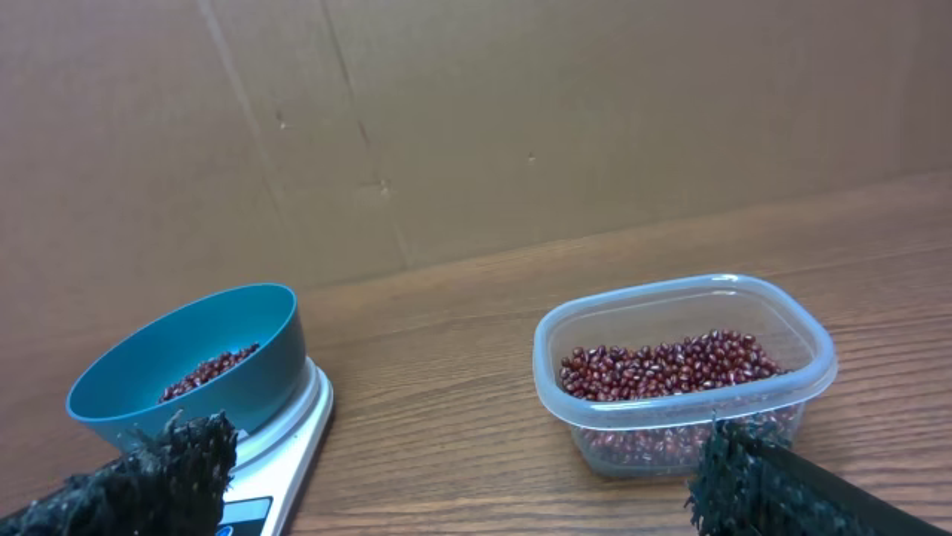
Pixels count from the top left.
[request] Relative to where the hand is now, is the bright blue bowl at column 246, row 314 left or right?
[reply] Left.
[request] Looking at the wrist camera feed, what's the up/down separation between the white scale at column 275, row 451 and the gripper's pointing line (mm)? Roughly is fine.
[reply] Down 199mm.
[request] In the direction the gripper is pointing, how far off is the bright blue bowl (mm)? Roughly is fine.
[reply] 313mm.
[request] The white scale: still ahead of the fingertips after they advance 400mm in the direction they face?
[reply] No.
[request] Operator question: is the white scale to the gripper's left in this view?
[reply] Yes.
